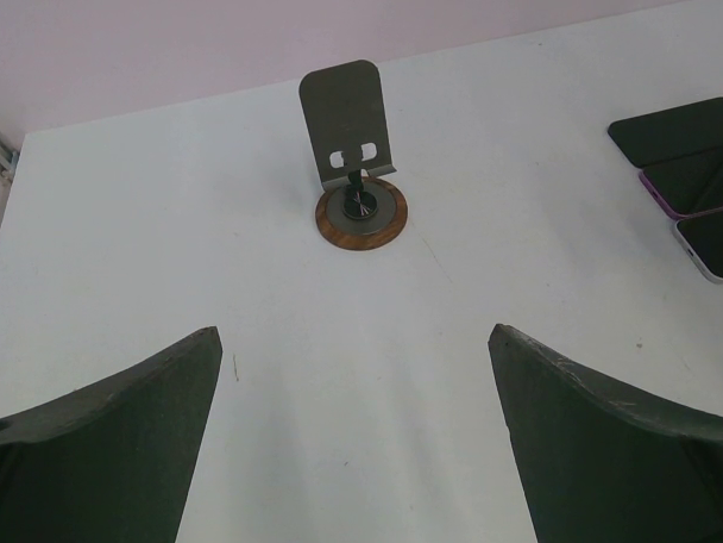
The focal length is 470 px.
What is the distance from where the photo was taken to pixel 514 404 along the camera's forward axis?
0.419 feet

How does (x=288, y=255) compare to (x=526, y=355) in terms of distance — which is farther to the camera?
(x=288, y=255)

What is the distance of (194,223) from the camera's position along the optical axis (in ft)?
1.641

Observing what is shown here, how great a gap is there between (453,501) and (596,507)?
10.77 inches

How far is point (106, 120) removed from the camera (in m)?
0.607

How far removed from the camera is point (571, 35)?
0.634 m

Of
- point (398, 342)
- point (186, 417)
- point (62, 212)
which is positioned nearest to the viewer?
point (186, 417)

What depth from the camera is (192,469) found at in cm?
12.5

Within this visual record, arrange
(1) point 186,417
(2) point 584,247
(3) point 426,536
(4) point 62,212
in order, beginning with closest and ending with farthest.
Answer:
(1) point 186,417 → (3) point 426,536 → (2) point 584,247 → (4) point 62,212

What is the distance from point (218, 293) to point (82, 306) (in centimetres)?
13.6

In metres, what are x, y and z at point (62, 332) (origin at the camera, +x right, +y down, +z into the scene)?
(-0.284, 0.058, 0.436)

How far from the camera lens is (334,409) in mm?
375

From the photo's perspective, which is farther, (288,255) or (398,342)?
(288,255)

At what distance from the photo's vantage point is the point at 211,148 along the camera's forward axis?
566 millimetres

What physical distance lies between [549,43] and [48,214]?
666 millimetres

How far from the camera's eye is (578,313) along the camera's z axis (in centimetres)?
40.4

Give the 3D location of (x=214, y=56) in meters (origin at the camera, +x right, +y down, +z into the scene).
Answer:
(-0.178, -0.259, 0.563)

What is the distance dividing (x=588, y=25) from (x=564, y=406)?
2.328 feet

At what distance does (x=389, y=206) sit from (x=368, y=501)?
276mm

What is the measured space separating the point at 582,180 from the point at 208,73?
0.457 m

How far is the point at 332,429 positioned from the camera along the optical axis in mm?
366

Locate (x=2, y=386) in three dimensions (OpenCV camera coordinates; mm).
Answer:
(-320, 103, 409)

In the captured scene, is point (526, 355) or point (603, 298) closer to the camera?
point (526, 355)
